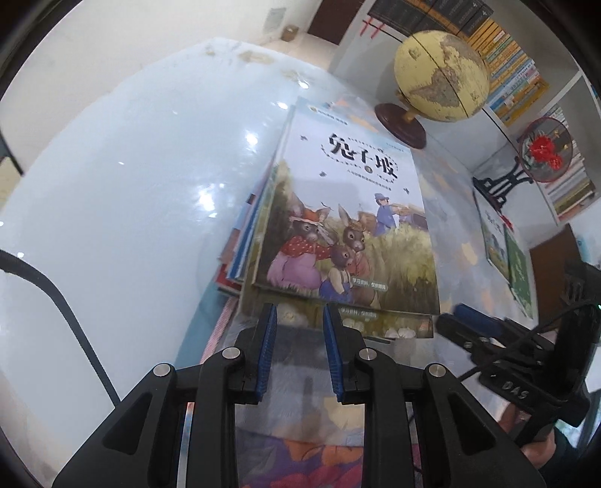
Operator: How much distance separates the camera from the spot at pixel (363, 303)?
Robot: 15.5cm
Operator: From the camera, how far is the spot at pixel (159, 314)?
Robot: 14.8cm
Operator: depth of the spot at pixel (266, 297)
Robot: 13.7cm
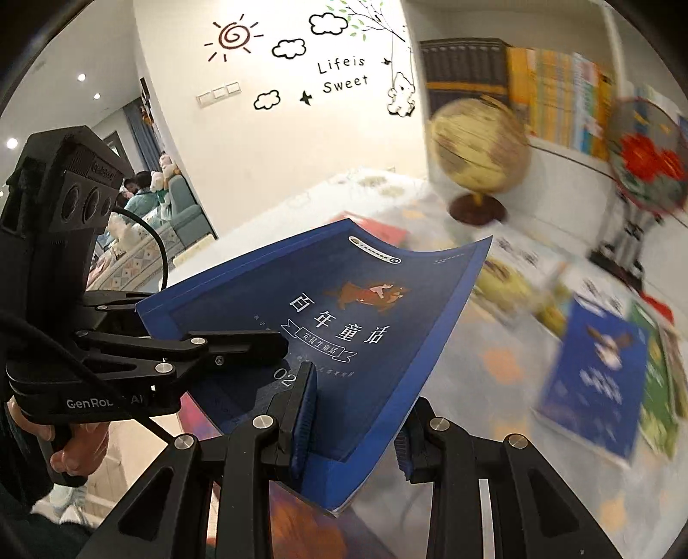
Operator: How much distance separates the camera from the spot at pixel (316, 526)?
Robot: 19.2cm
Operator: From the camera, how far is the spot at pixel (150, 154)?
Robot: 231.1cm
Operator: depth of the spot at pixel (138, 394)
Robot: 6.2cm
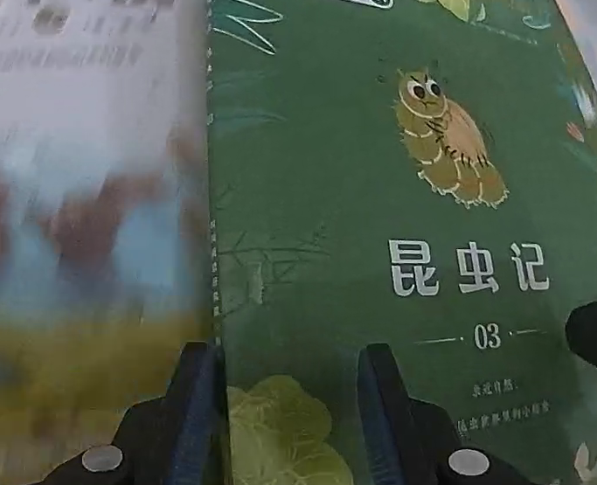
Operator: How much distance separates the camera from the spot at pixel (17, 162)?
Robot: 12.4cm
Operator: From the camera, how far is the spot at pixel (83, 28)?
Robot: 14.3cm
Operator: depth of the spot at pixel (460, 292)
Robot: 15.4cm
